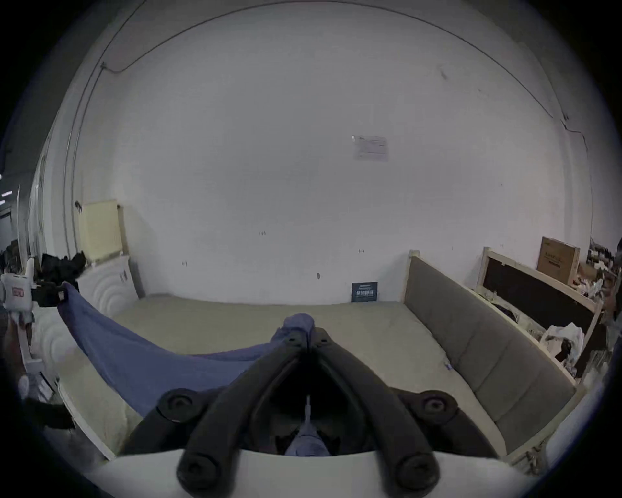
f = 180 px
[INFO] the spot at (289,108) depth estimate: 0.912 metres
[INFO] the spot at (365,312) camera range: 1.042 metres
[INFO] depth at the spot at (470,199): 1.034 metres
[INFO] sensor-to-spot at (456,200) distance: 1.041 metres
